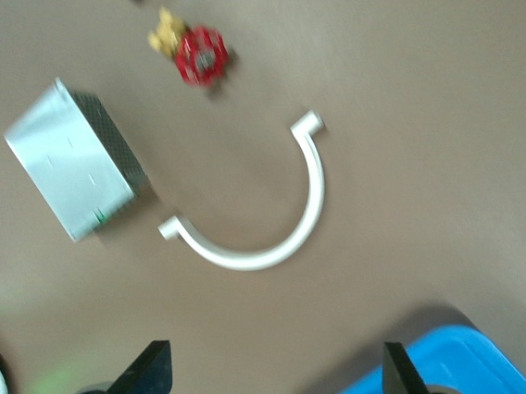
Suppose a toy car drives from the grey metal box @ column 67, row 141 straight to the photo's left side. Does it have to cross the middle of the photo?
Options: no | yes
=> no
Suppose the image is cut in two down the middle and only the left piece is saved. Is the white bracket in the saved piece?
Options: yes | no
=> yes
